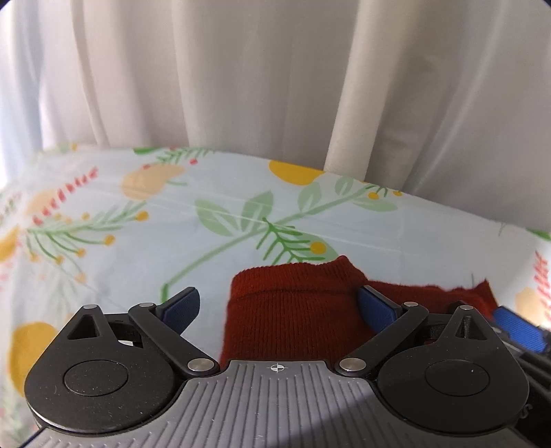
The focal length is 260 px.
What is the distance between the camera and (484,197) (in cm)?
28.5

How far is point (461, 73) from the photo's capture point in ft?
0.622

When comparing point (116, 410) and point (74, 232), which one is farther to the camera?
point (74, 232)

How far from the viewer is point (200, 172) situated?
276 mm

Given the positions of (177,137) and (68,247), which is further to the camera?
(177,137)

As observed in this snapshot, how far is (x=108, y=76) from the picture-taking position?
0.866 ft

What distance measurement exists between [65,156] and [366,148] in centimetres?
46.9

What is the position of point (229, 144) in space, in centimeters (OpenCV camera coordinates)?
(-6.0, -10.6, 31.2)

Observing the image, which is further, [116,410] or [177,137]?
[177,137]

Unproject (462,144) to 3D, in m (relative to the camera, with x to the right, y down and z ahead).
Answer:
(0.229, -0.104, 0.247)

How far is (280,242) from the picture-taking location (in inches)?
8.45

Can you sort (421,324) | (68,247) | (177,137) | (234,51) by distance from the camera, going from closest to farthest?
(421,324)
(68,247)
(234,51)
(177,137)

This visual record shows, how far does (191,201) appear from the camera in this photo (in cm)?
24.4

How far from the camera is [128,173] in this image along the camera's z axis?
27.9cm

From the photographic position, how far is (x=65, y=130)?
0.340 meters

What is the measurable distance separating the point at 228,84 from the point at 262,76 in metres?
0.040

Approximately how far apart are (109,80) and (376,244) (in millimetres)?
403

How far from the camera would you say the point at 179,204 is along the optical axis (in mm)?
241

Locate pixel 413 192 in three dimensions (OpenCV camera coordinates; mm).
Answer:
(189, -50, 321)

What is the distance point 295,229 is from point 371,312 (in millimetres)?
121

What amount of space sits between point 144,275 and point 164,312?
0.358 feet

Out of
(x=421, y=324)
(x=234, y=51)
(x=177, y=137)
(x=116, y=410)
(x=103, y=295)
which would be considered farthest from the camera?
(x=177, y=137)

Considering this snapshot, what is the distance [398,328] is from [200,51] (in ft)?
0.971
